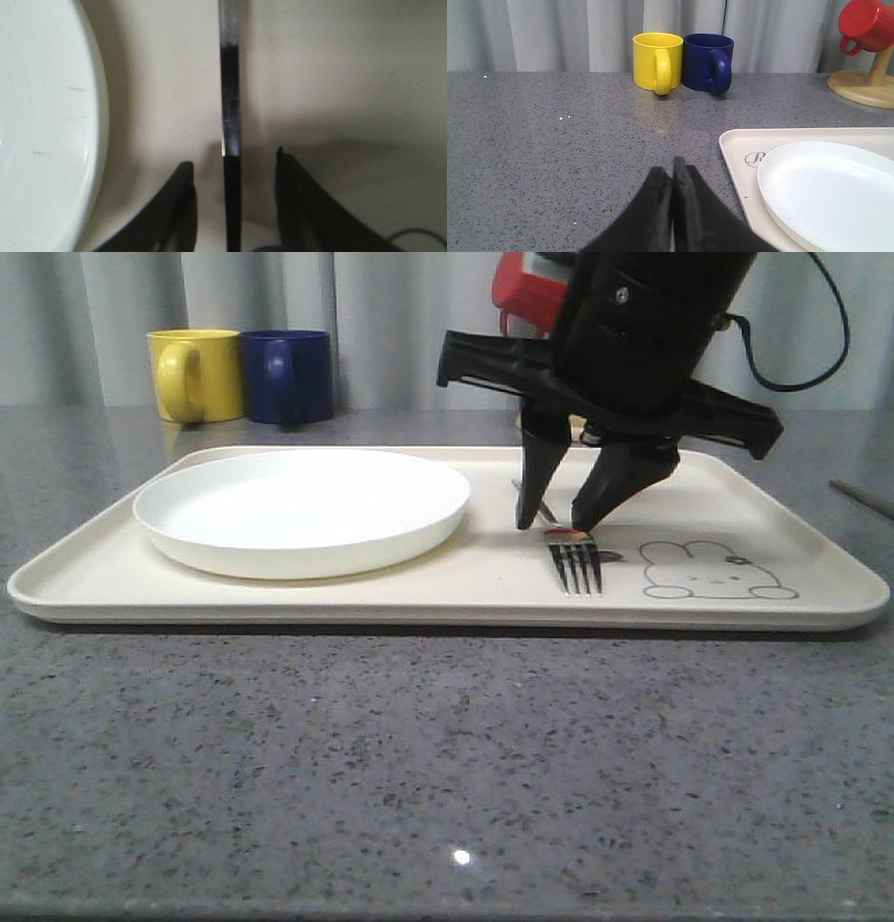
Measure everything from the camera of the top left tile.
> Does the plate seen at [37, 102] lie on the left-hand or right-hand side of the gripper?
Relative to the end effector, the plate seen at [37, 102] falls on the left.
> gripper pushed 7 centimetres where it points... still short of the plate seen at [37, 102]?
no
